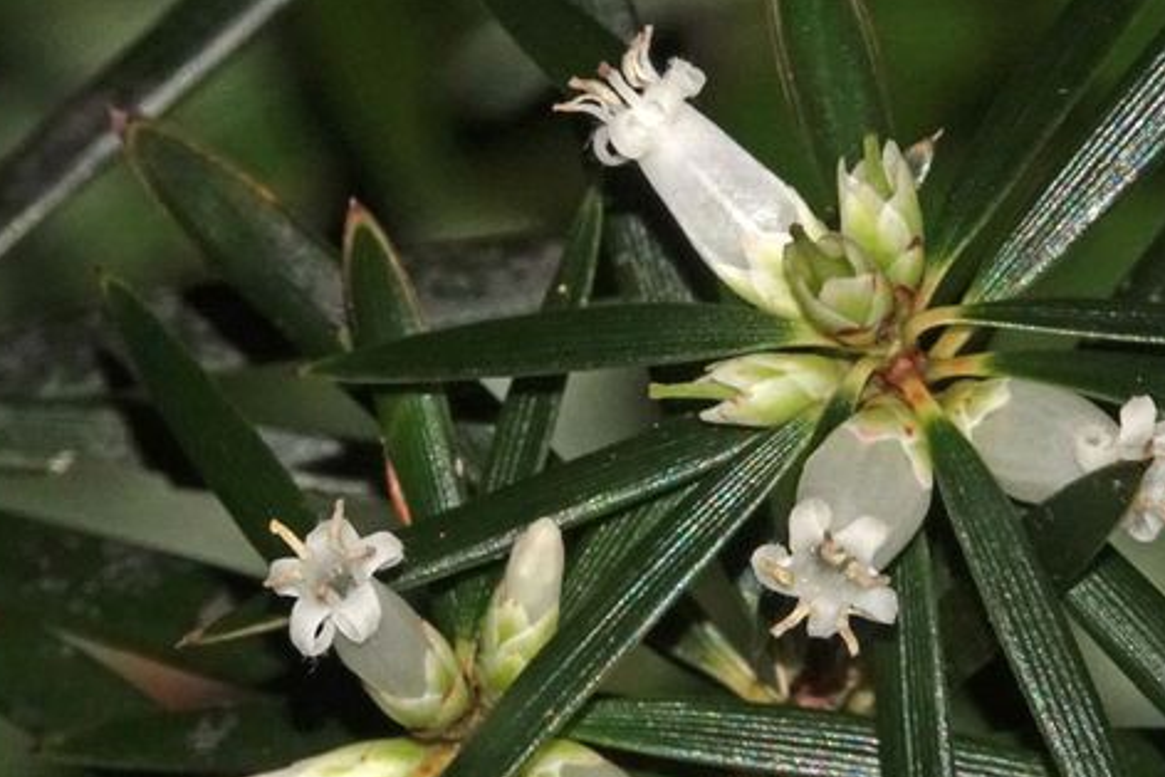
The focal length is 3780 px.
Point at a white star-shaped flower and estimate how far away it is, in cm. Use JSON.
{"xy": [332, 580], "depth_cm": 11.4}
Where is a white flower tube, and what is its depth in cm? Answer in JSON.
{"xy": [696, 171], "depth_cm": 12.0}
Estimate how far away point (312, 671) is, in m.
0.12
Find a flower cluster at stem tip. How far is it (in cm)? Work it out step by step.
Pixel: (854, 350)
Edges: (597, 72), (1136, 538)
Size in pixels = √((1136 - 597)² + (538 - 72)²) = 713 px
Real size ≈ 2.2 cm
Depth = focal length × real size / size in pixels = 3780 × 2.2 / 713 = 11.7 cm
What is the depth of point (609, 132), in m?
0.12
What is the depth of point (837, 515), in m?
0.11
